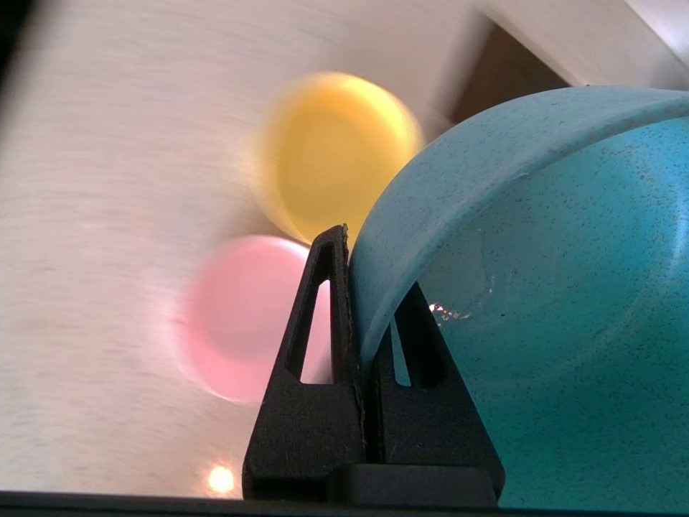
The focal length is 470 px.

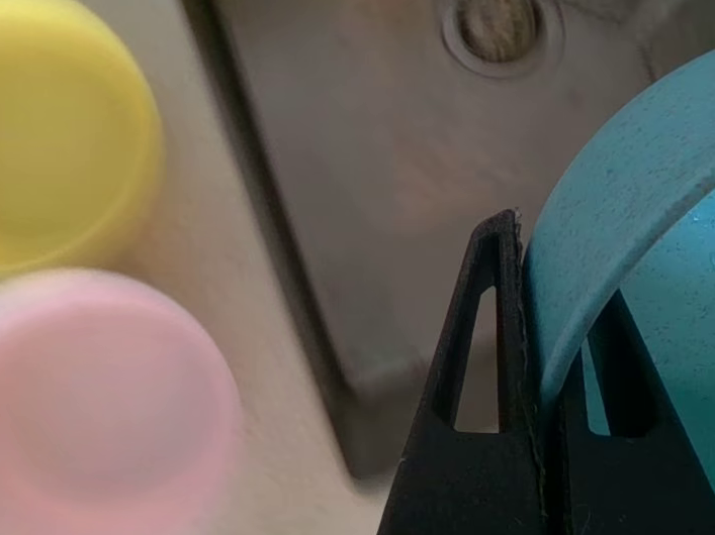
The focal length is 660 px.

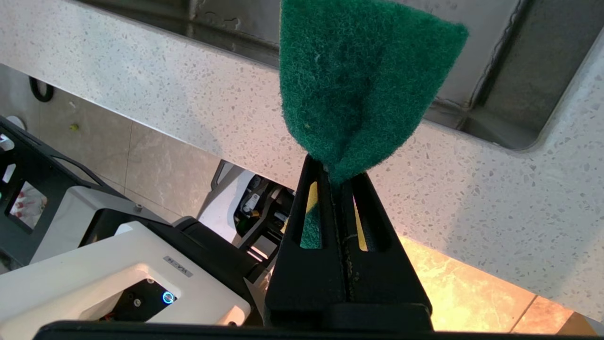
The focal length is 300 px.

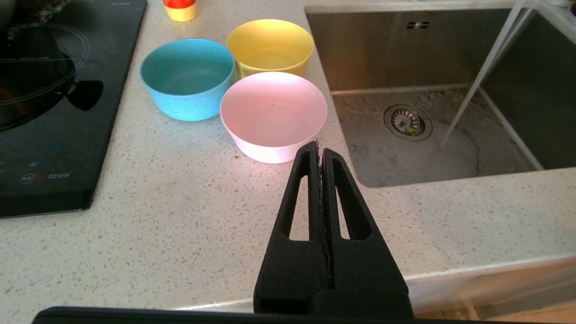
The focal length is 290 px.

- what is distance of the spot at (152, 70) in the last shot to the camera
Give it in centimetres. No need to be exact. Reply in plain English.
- I'd estimate 37 cm.
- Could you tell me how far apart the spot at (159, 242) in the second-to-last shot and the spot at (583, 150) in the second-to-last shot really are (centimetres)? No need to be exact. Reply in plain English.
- The distance is about 44 cm.
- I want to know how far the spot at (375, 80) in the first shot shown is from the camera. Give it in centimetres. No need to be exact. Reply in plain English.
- Depth: 38 cm.
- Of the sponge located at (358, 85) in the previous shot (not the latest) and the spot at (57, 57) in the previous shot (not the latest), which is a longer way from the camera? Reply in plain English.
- It's the spot at (57, 57) in the previous shot (not the latest).
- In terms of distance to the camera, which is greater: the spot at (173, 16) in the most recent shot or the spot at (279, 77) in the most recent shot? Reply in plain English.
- The farther one is the spot at (173, 16) in the most recent shot.
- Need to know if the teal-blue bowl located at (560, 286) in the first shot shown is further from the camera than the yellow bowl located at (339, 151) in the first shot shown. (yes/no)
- No.
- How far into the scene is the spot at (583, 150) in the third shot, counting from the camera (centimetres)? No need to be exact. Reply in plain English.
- Roughly 22 cm.
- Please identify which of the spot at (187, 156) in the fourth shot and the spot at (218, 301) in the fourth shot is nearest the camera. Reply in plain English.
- The nearer one is the spot at (218, 301) in the fourth shot.
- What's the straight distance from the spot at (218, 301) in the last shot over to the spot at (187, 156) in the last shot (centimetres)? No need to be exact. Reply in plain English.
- It's about 17 cm.
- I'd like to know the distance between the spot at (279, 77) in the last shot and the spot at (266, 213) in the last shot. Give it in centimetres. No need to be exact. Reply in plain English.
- ~17 cm
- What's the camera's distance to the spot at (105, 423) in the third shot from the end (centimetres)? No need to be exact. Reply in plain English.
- Around 32 cm.
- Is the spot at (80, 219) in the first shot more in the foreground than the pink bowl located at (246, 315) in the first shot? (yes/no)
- Yes.
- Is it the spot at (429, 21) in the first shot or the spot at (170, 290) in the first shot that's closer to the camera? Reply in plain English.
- The spot at (170, 290) in the first shot is nearer the lens.
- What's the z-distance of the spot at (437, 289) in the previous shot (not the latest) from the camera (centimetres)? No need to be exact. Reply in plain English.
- Somewhere near 122 cm.
